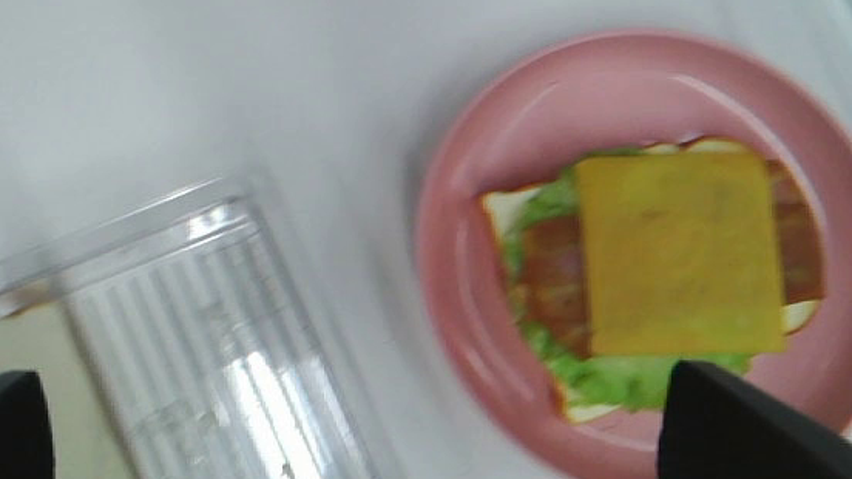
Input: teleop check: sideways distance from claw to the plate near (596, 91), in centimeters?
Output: 11.6 centimeters right
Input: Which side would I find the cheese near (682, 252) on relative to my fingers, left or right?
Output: right
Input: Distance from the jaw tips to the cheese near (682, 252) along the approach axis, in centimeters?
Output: 19.1 centimeters
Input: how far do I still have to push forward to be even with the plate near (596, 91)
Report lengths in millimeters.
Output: 251 millimeters
